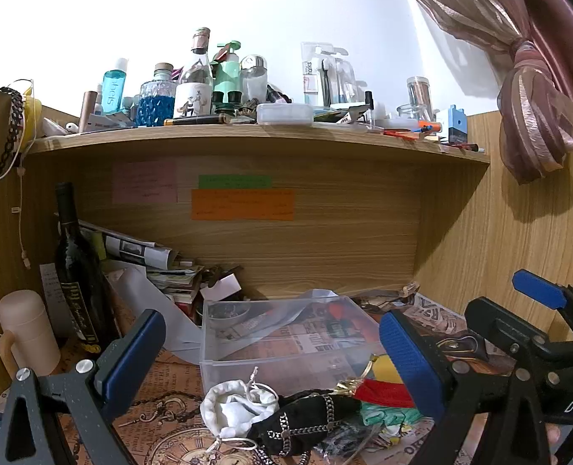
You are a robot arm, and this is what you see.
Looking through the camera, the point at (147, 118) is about 28.6 cm away.
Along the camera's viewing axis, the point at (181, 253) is 50.1 cm out.
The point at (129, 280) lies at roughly 34.6 cm from the camera.
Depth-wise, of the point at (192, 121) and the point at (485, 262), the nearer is the point at (192, 121).
